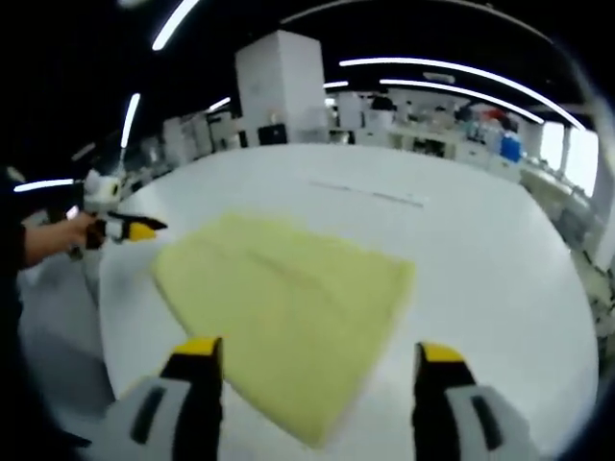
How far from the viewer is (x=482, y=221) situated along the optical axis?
0.999 feet

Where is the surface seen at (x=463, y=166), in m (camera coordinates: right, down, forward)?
(0.653, -0.363, 0.659)

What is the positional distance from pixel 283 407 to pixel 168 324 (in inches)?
6.74

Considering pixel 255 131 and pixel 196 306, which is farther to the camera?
pixel 255 131

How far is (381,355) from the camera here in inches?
5.87

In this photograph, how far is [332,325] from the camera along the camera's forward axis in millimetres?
181

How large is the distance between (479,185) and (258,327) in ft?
2.35

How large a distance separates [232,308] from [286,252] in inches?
4.28

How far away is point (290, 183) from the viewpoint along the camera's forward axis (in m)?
0.52

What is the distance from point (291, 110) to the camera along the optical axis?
2.29m

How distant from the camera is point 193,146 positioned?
471.6 centimetres

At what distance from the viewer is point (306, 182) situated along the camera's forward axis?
0.51 m

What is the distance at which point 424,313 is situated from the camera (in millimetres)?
177

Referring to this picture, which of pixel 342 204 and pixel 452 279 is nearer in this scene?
pixel 452 279

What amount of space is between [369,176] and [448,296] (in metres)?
0.42

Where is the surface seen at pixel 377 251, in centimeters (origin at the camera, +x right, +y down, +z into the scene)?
(8.3, 0.3, 26.3)

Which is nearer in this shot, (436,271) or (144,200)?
(436,271)
